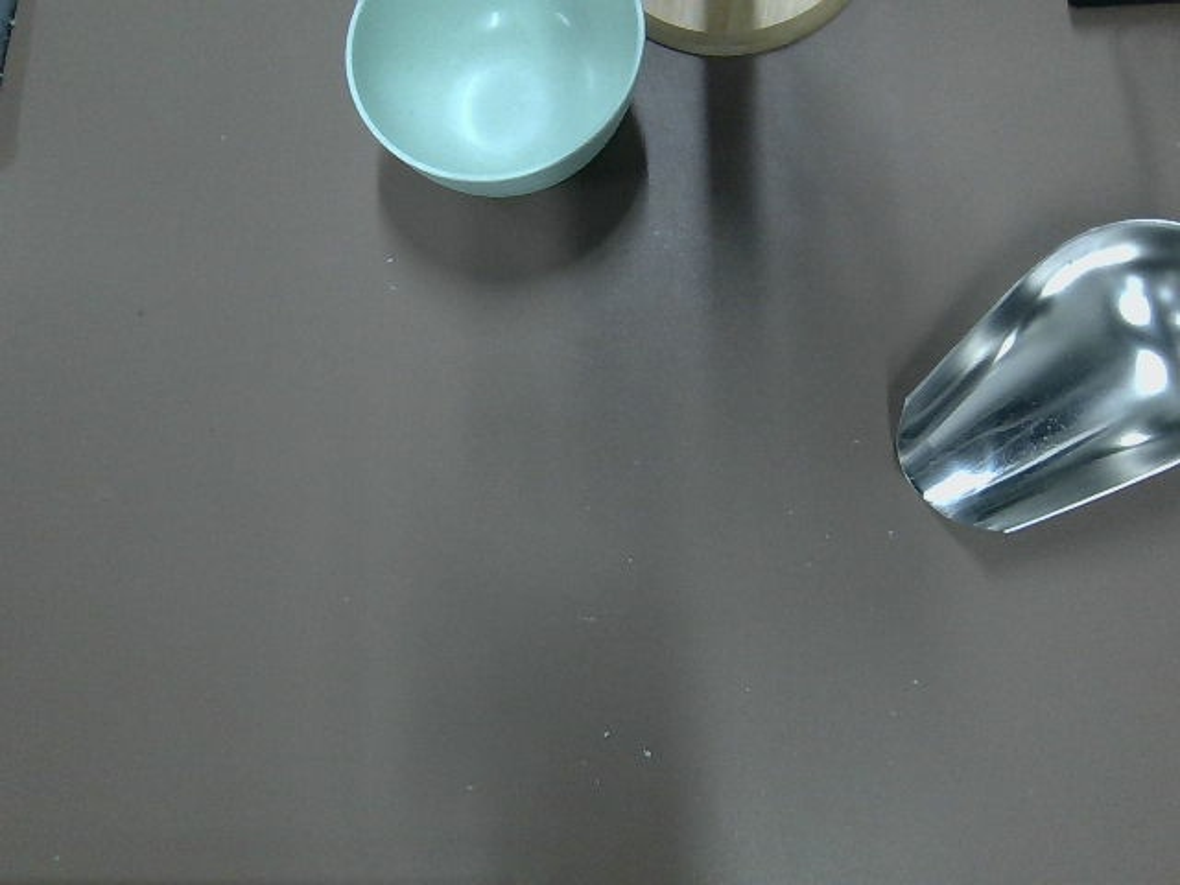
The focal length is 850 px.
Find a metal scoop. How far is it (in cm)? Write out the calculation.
Pixel: (1046, 413)
Edge pixels: (1015, 286), (1103, 495)
Apparent span = √((1103 − 1015)² + (495 − 286)²) = 227 px
Actual span ≈ 9.2 cm
Distance from the camera = focal length × actual span ÷ apparent span = 850 × 9.2 ÷ 227 = 34.4 cm
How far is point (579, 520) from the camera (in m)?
0.388
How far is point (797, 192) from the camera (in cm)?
40.4
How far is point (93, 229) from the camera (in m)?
0.445
